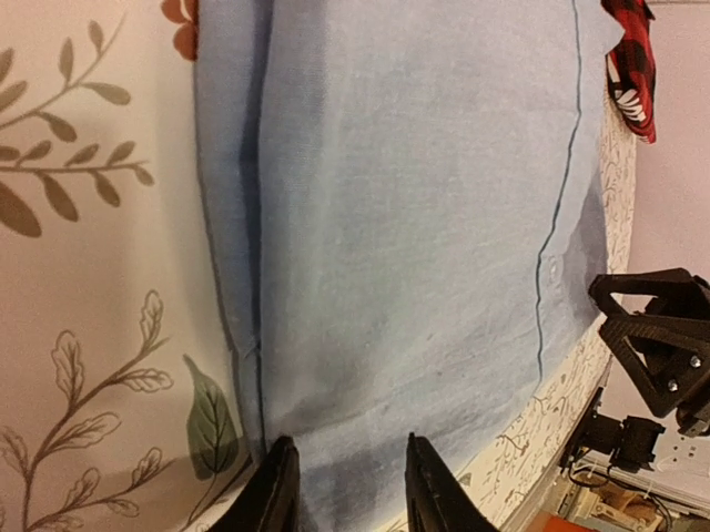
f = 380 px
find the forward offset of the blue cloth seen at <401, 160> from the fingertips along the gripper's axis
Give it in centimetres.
~3.5 cm
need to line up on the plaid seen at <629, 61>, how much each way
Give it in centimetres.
28.4 cm to the right / 15.3 cm up
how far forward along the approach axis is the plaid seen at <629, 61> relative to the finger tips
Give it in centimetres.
~27.8 cm
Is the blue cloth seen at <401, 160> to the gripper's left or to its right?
right
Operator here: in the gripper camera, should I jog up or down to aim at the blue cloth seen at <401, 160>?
up
